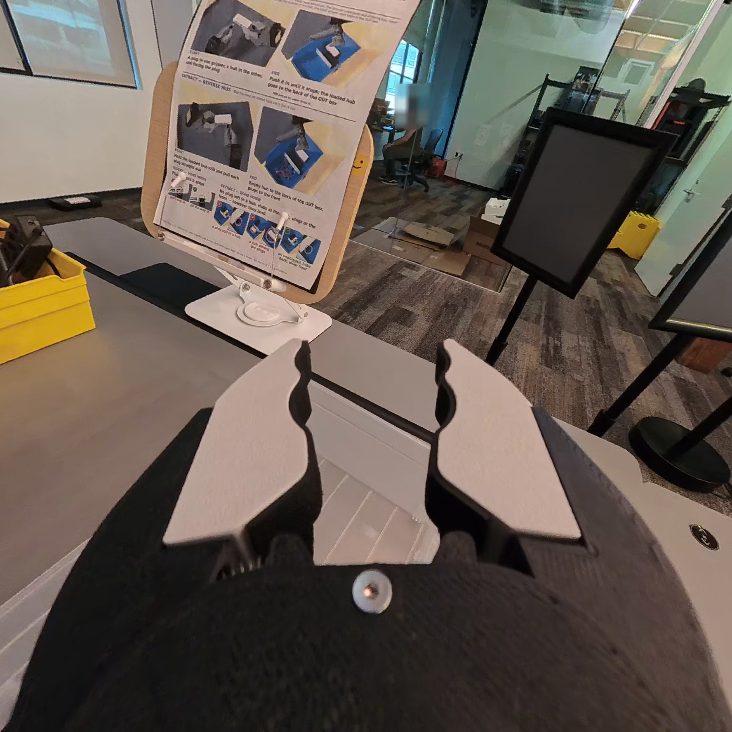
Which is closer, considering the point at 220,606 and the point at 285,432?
the point at 220,606

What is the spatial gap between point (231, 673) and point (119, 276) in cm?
77.9

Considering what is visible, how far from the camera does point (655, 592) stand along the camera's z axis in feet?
0.173

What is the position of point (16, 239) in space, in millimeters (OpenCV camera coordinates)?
(-461, -168, 452)

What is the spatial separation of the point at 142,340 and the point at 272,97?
0.386 meters

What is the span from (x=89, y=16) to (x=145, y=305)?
10.575 feet

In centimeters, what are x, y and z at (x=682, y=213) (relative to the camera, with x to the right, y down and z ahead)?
(336.7, -163.4, 337.5)

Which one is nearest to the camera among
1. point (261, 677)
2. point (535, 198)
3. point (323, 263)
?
point (261, 677)

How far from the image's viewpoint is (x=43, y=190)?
2.421m

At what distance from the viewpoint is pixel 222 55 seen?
1.374 ft

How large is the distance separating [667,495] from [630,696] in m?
0.637

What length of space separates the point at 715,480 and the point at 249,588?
2035 mm

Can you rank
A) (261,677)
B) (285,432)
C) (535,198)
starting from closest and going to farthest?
(261,677)
(285,432)
(535,198)

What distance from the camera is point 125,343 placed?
0.511 meters

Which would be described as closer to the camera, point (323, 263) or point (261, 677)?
point (261, 677)

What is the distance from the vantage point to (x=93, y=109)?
2468 millimetres

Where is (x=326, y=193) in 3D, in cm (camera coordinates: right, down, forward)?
(-4.7, -21.3, 40.5)

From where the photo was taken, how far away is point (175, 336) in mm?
542

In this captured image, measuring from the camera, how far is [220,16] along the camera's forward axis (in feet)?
1.378

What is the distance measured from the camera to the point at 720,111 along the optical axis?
3.693 metres

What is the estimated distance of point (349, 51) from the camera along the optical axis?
0.377 metres

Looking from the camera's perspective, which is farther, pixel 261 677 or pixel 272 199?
pixel 272 199

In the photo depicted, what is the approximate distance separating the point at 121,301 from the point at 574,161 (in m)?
0.894
